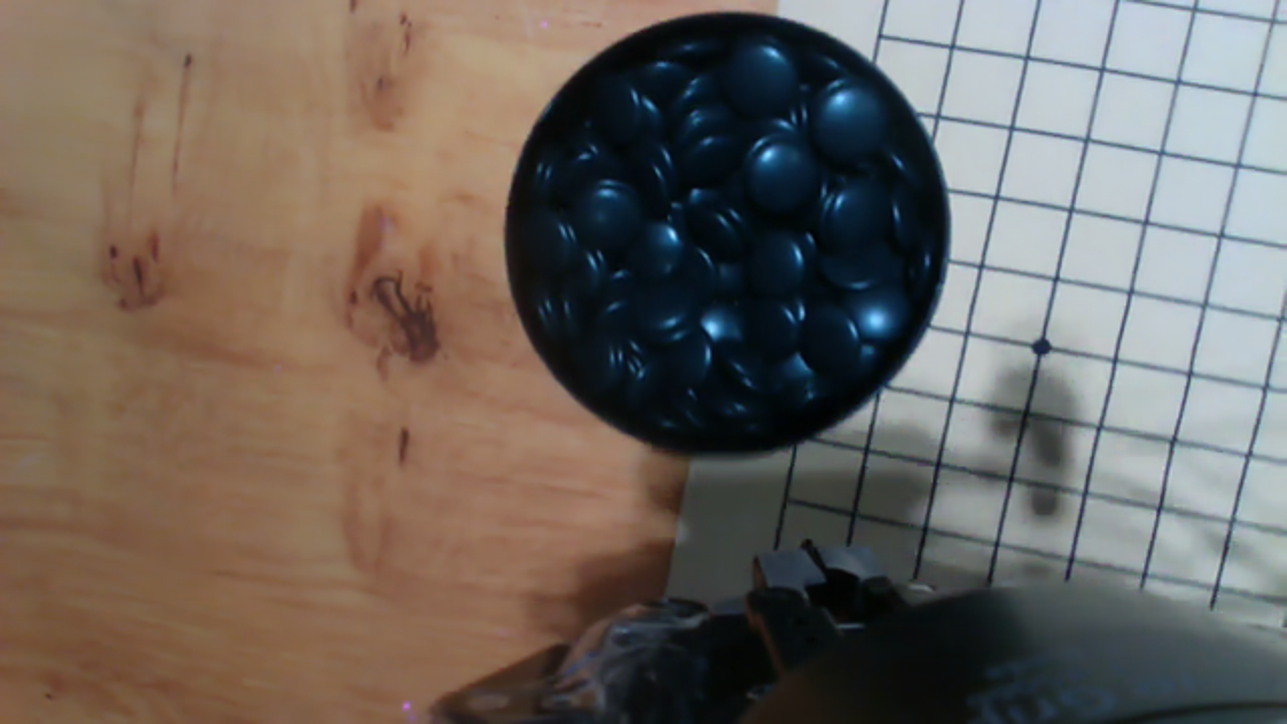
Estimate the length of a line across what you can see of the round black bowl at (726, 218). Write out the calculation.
Physical span ≈ 12.7 cm
Opposite edges: (507, 233), (946, 233)
Apparent span = 946 - 507 = 439 px
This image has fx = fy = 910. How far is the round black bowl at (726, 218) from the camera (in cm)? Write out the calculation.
Depth = focal length * physical span / apparent span = 910 * 12.7 / 439 = 26.3 cm
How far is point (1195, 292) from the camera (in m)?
0.292
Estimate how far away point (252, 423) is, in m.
0.337
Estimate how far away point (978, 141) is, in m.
0.297
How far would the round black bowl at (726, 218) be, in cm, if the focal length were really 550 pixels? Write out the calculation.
Depth = focal length * physical span / apparent span = 550 * 12.7 / 439 = 15.9 cm
